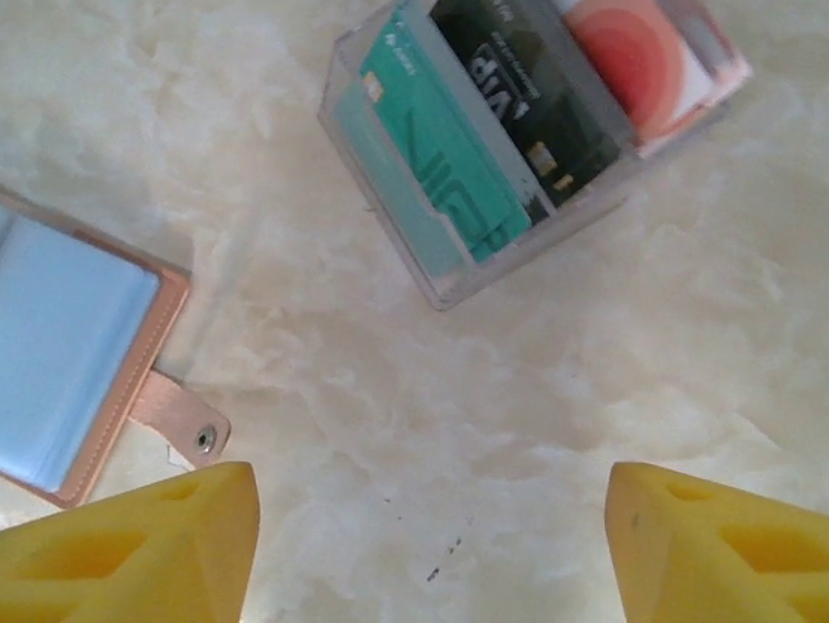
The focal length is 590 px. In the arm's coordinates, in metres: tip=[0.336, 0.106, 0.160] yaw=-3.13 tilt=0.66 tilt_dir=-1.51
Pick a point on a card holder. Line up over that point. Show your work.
Card holder: pixel (41, 355)
Going straight down, the gripper lands at: (446, 431)
Error right in the image ≈ -0.168 m
Error up in the image ≈ 0.032 m
Image right, in the arm's axes = (cos(yaw), sin(yaw)) = (cos(-3.13), sin(-3.13)) = (-1.000, -0.012)
Image up, in the arm's axes = (-sin(yaw), cos(yaw)) = (0.012, -1.000)
Move = error right × image right + error up × image up = -0.168 × (-1.000, -0.012) + 0.032 × (0.012, -1.000) = (0.168, -0.030) m
New position = tip + move = (0.336, 0.106) + (0.168, -0.030) = (0.504, 0.076) m
Distance to move = √(0.168² + (-0.030)²) = 0.171 m
Lined up to begin with (within 0.02 m)? 0.171 ≥ 0.02, so no
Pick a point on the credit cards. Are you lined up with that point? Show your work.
Credit cards: pixel (527, 90)
Going straight down, the gripper lands at: (446, 431)
Error right in the image ≈ 0.030 m
Error up in the image ≈ 0.121 m
Image right, in the arm's axes = (cos(yaw), sin(yaw)) = (cos(-3.13), sin(-3.13)) = (-1.000, -0.012)
Image up, in the arm's axes = (-sin(yaw), cos(yaw)) = (0.012, -1.000)
Move = error right × image right + error up × image up = 0.030 × (-1.000, -0.012) + 0.121 × (0.012, -1.000) = (-0.029, -0.121) m
New position = tip + move = (0.336, 0.106) + (-0.029, -0.121) = (0.307, -0.015) m
Distance to move = √((-0.029)² + (-0.121)²) = 0.124 m
Lined up (within 0.02 m)? 0.124 ≥ 0.02, so no
